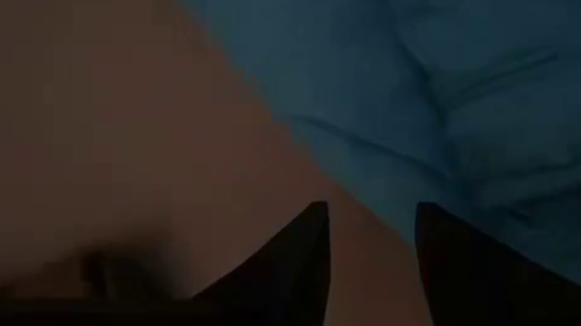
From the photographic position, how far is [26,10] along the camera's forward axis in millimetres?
188

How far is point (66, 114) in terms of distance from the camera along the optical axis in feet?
0.603

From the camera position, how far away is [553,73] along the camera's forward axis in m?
0.122

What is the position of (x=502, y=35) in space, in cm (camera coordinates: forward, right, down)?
(12.5, 7.0, -4.2)

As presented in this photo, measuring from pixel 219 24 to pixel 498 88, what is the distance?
0.104 meters

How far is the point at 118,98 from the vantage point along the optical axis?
0.580 feet

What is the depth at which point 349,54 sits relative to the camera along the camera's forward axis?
0.140 m

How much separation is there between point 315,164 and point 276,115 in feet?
0.079

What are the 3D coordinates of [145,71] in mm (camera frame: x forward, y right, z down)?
(173, -60, -38)

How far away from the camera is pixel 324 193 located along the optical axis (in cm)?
15.5

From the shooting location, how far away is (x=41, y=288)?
179mm

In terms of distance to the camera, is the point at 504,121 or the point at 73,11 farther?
the point at 73,11

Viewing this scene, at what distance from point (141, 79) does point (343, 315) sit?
126mm

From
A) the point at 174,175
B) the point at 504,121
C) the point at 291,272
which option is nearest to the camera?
the point at 291,272

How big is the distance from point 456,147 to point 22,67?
18.8 cm

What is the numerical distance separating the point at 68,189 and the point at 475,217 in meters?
0.168

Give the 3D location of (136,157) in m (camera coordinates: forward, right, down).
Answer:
(0.175, -0.064, -0.002)

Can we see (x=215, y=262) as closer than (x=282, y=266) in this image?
No

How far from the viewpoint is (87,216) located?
18.2 cm

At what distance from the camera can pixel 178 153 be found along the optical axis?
170mm

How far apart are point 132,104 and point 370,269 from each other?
11.8 cm

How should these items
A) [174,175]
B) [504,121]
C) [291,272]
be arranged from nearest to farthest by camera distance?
[291,272] → [504,121] → [174,175]

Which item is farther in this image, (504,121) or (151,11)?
(151,11)
